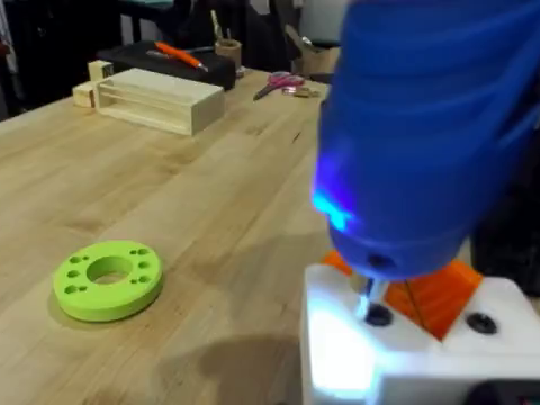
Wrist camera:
Operator: Hey, which is nearer the camera, the lime-green disc or the screwdriver?
Robot: screwdriver
Operator: The wooden block, length end to end, in meters? Round it. Digits only.
Robot: 0.22
Operator: Depth estimate for the screw, please. [meters] Round it. Digits only.
Robot: 0.12
